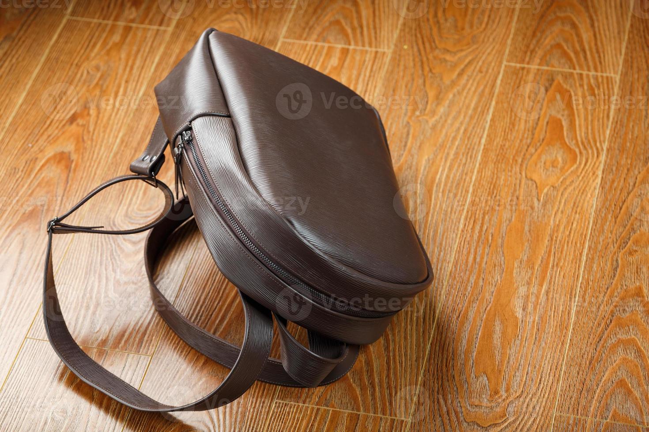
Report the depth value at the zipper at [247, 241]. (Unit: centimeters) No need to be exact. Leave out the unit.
77
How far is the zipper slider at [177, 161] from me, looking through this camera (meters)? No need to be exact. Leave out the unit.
0.82
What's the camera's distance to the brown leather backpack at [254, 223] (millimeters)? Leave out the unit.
763
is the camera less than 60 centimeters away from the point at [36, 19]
No
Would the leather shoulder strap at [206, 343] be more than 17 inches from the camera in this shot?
Yes
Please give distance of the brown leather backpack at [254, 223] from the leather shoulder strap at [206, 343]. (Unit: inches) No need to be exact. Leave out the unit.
6
